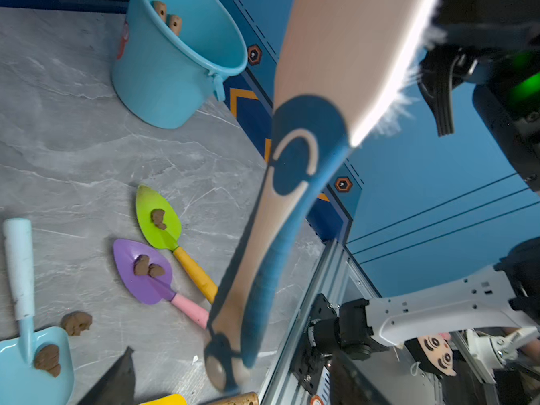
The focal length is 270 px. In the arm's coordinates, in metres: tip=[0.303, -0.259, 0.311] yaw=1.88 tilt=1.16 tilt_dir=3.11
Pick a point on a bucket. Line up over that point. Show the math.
Bucket: at (174, 61)
Going straight down, the gripper lands at: (235, 367)
Gap right in the image ≈ -0.003 m
Gap up in the image ≈ 0.375 m
Image right, in the arm's axes = (cos(yaw), sin(yaw)) = (cos(1.88), sin(1.88)) = (-0.304, 0.953)
Image up, in the arm's axes = (-sin(yaw), cos(yaw)) = (-0.953, -0.304)
Move = gap right × image right + gap up × image up = -0.003 × (-0.304, 0.953) + 0.375 × (-0.953, -0.304) = (-0.356, -0.117) m
New position = tip + move = (0.303, -0.259) + (-0.356, -0.117) = (-0.053, -0.376) m
Distance to move = √((-0.356)² + (-0.117)²) = 0.375 m
Lined up before moving (within 0.02 m)? 0.375 ≥ 0.02, so no
